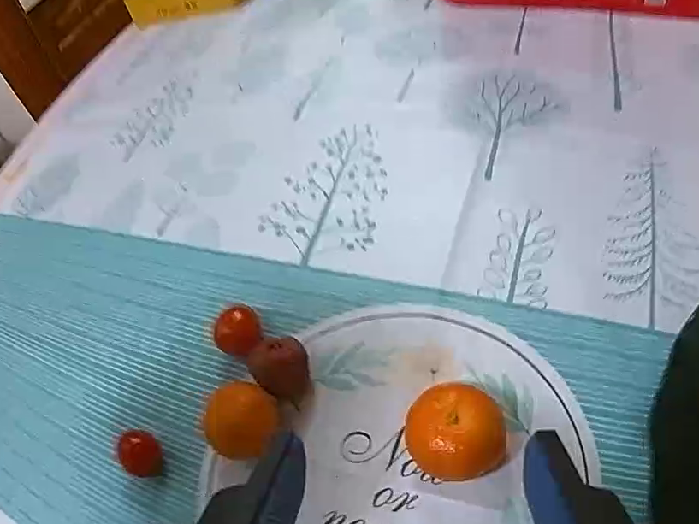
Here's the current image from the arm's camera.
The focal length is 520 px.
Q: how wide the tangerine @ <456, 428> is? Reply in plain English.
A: The real-world width of the tangerine @ <456, 428> is close to 4.4 centimeters.
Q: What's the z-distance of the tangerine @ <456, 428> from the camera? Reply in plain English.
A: The estimated depth of the tangerine @ <456, 428> from the camera is 21.6 centimeters.
